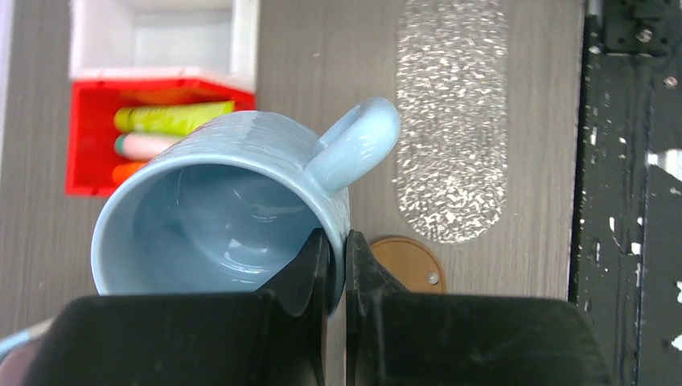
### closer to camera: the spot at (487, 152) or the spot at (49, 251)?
spot at (487, 152)

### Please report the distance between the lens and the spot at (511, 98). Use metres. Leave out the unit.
0.380

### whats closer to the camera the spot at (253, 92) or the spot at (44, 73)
spot at (253, 92)

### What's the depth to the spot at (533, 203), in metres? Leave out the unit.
0.374

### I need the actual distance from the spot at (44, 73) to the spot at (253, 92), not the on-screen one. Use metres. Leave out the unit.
0.304

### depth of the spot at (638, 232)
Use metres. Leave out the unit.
0.360

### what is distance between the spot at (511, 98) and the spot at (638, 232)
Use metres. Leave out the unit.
0.192

